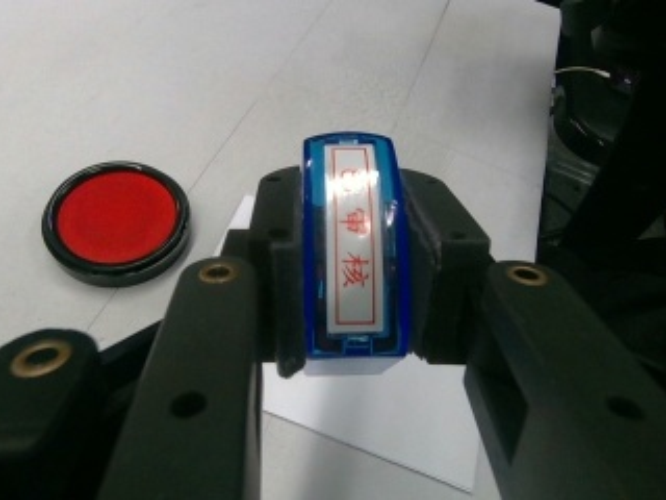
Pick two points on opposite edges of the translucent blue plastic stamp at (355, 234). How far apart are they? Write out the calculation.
Physical size ≈ 5.2 cm
Edges: (354, 133), (357, 356)
Apparent size = sqrt((357 - 354)^2 + (356 - 133)^2) = 223 px
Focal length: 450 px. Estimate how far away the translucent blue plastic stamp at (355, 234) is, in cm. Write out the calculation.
Distance from the camera = focal length * physical size / apparent size = 450 * 5.2 / 223 = 10.5 cm
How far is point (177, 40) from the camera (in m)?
0.32
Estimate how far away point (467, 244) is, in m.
0.08
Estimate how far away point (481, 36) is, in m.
0.39
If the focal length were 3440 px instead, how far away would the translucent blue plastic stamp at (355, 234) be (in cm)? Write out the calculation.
Distance from the camera = focal length * physical size / apparent size = 3440 * 5.2 / 223 = 80.2 cm
